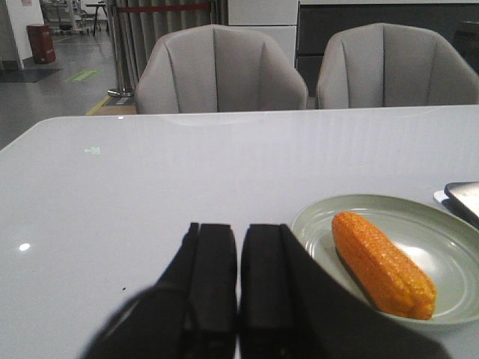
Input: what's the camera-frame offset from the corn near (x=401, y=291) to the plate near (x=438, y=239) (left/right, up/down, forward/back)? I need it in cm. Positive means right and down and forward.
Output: [8.8, -1.7, 11.1]
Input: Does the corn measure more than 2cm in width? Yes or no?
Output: Yes.
